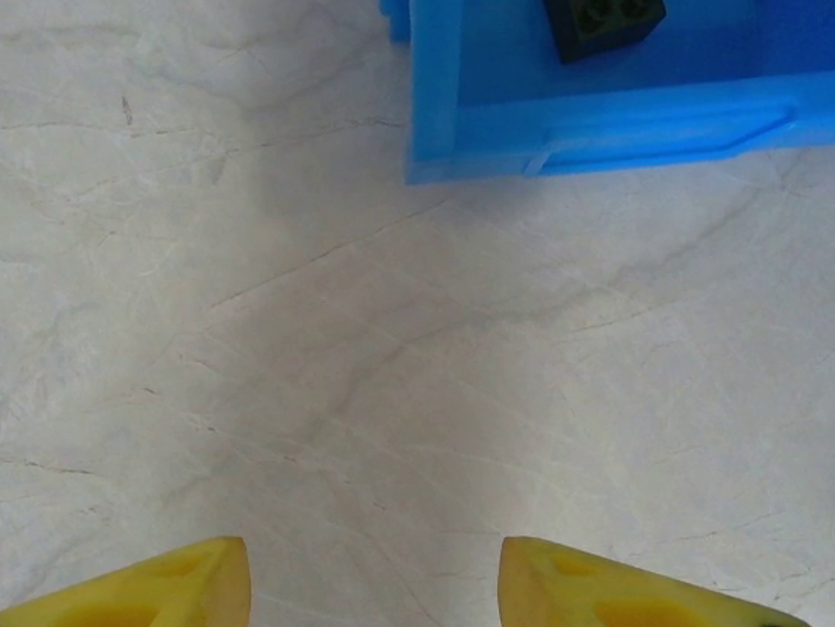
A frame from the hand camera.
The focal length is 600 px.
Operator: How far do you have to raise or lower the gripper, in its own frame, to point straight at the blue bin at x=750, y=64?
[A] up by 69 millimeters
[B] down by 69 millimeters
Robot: A
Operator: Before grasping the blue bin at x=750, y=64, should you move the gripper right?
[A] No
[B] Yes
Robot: B
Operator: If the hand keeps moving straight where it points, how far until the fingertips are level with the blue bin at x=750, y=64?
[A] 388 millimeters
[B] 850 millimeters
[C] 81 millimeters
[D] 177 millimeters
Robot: D
